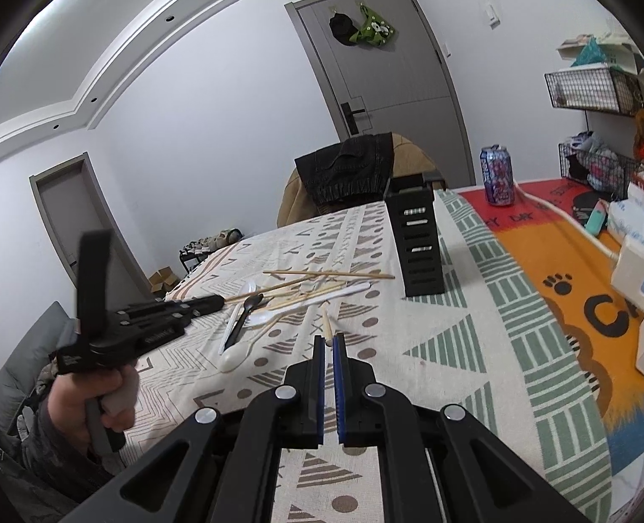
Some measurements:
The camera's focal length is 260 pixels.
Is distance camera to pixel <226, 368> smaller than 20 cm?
No.
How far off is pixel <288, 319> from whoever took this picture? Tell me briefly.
The camera sees pixel <288, 319> at a depth of 33 cm.
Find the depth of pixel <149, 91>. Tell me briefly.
Pixel <149, 91> sits 154 cm from the camera.
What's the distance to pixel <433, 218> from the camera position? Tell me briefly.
The depth of pixel <433, 218> is 23 cm.
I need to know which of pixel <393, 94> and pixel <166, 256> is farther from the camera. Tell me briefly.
Of pixel <393, 94> and pixel <166, 256>, the one with the larger depth is pixel <166, 256>.
